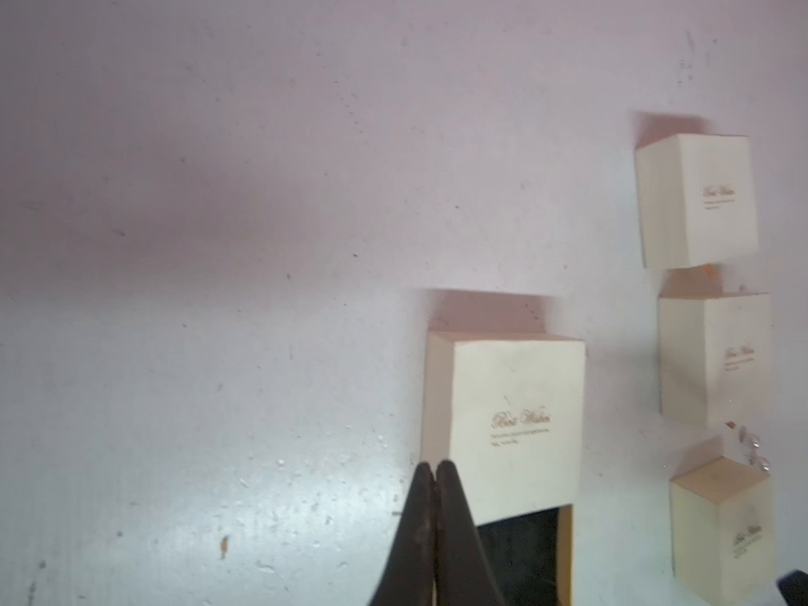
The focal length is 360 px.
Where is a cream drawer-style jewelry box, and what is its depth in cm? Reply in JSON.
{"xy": [696, 196], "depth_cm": 26.3}
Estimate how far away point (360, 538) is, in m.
0.20
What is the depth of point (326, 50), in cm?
19.2
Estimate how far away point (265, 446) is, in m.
0.18
